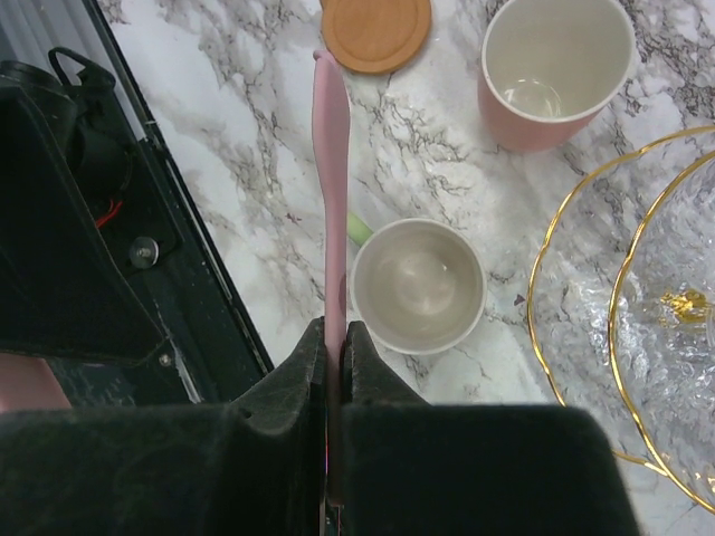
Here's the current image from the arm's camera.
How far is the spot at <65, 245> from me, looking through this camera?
0.121 m
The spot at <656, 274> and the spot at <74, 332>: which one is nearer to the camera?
The spot at <74, 332>
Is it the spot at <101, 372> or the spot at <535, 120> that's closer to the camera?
The spot at <535, 120>
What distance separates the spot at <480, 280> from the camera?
0.259 m
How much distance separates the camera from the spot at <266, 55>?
0.388 m
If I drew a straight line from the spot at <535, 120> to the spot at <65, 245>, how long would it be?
0.234 m
